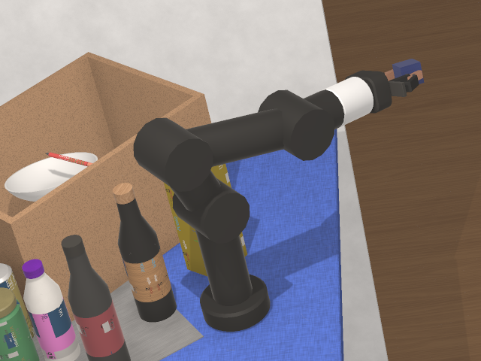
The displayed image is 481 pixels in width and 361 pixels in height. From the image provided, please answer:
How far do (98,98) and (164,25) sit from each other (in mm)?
175

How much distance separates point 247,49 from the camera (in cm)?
261.8

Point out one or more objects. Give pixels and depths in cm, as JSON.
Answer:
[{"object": "bowl", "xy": [45, 176], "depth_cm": 246.3}]

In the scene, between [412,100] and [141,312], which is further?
[412,100]

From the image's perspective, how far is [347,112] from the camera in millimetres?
2136

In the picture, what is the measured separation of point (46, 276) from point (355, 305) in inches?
37.86

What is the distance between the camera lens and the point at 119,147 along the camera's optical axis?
2.258 metres

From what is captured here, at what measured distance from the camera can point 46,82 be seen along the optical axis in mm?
2481

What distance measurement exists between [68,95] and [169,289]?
467 mm

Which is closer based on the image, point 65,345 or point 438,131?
point 65,345

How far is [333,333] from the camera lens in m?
2.140

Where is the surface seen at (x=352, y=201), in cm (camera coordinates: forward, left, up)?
(279.7, -21.4, -4.0)

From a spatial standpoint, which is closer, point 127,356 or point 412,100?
point 127,356

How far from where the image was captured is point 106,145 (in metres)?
2.618

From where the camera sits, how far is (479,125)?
404.0 centimetres

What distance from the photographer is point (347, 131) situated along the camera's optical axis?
13.602 ft

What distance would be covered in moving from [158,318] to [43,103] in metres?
0.475

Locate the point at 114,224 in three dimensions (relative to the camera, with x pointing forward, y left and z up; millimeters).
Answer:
(2288, 197, -69)
